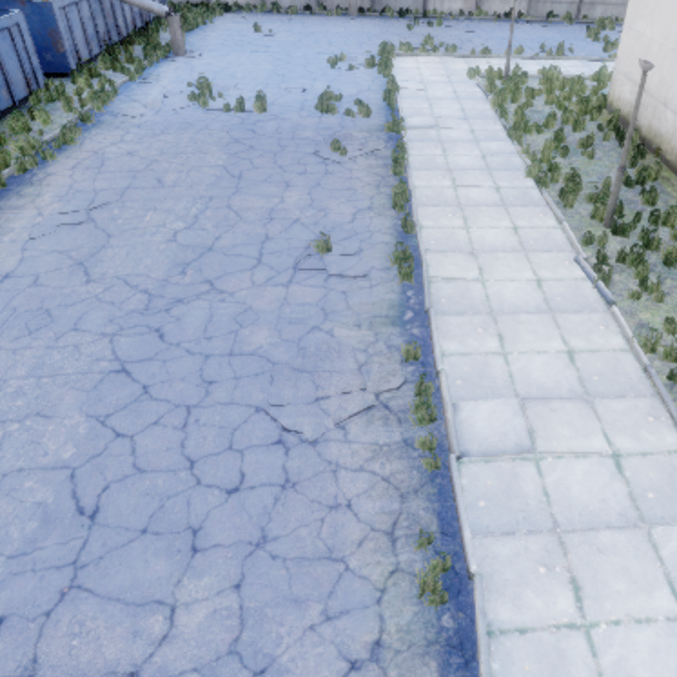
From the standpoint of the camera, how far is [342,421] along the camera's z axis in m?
7.66

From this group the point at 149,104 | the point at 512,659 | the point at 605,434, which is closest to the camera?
the point at 512,659

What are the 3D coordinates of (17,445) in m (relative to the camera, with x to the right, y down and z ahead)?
(-3.75, 1.25, 7.77)

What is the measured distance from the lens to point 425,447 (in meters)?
7.18

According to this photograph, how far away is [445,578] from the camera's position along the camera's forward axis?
5.93m

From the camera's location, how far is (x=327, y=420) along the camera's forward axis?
772 centimetres

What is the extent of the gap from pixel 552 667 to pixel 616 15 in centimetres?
3547

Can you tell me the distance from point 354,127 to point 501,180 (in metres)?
5.11

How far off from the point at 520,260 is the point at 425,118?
26.8 ft

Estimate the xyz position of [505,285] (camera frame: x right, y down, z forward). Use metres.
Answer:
(2.99, -0.94, 9.90)

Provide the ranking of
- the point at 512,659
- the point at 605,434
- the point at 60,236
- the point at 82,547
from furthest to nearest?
the point at 60,236
the point at 605,434
the point at 82,547
the point at 512,659

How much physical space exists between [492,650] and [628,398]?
4006 mm

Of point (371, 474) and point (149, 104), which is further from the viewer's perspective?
point (149, 104)

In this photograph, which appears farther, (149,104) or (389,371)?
(149,104)

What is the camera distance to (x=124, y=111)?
58.2 ft

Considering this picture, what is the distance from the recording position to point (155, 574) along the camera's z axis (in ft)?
20.6

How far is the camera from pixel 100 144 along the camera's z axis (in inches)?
617

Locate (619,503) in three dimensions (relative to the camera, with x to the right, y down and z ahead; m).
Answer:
(3.25, 1.90, 6.37)

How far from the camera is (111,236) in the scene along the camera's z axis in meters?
11.8

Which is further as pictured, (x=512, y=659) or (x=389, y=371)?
(x=389, y=371)

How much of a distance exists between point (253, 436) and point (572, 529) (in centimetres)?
396

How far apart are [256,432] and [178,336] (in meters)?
2.44

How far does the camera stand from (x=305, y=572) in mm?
6131
